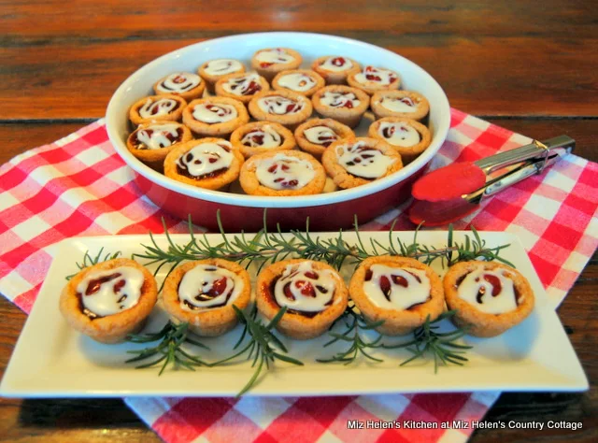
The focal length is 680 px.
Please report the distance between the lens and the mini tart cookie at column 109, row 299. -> ~374 mm
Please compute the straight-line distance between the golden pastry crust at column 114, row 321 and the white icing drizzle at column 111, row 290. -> ~22 mm
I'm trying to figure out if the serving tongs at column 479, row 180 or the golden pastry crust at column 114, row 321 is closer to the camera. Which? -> the golden pastry crust
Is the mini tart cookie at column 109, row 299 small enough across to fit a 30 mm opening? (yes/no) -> no
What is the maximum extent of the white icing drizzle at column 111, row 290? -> ~36 mm
